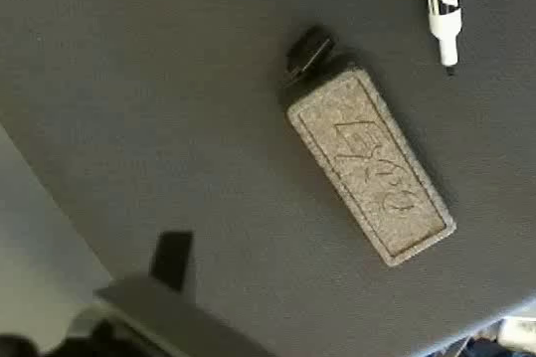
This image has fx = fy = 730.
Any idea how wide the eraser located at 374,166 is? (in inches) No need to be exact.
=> 2 inches
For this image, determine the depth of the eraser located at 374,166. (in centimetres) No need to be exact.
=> 41 centimetres
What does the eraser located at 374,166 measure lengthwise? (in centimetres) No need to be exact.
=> 15 centimetres
